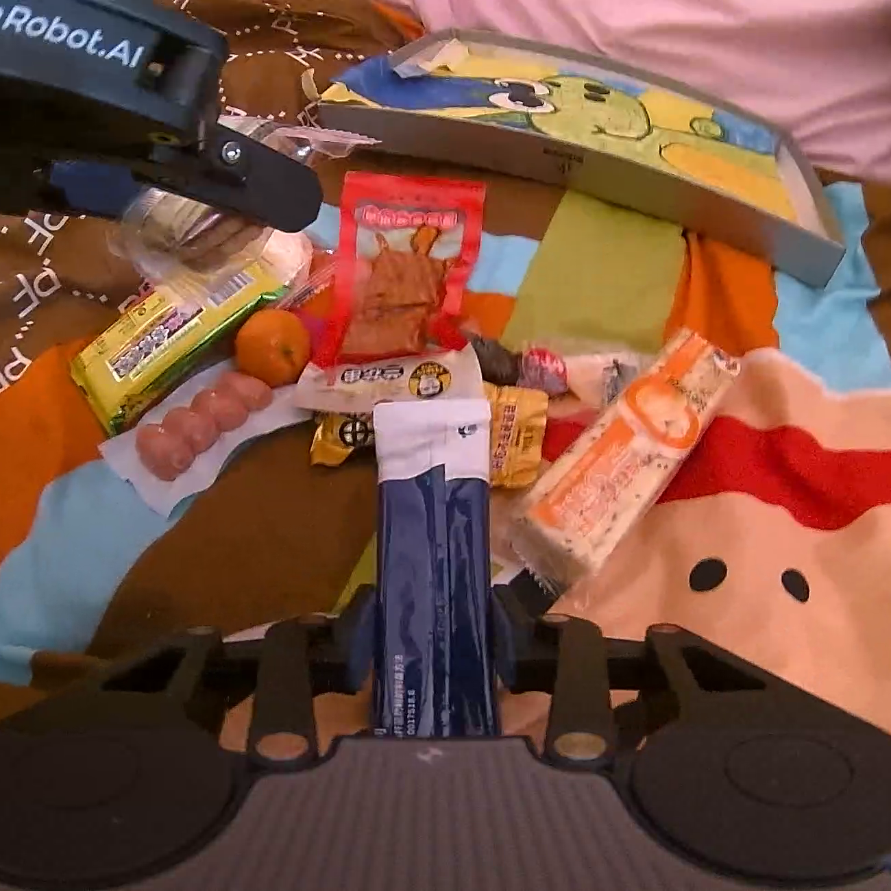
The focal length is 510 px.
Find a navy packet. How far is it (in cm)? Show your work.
Pixel: (432, 582)
Edge pixels: (378, 567), (489, 564)
Size in pixels = √((489 - 378)² + (567 - 564)²) = 111 px
True size ≈ 3.0 cm
Distance = focal length × true size / size in pixels = 510 × 3.0 / 111 = 13.8 cm
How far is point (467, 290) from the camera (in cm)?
24.1
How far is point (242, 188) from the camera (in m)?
0.09
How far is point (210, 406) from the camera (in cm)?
19.9
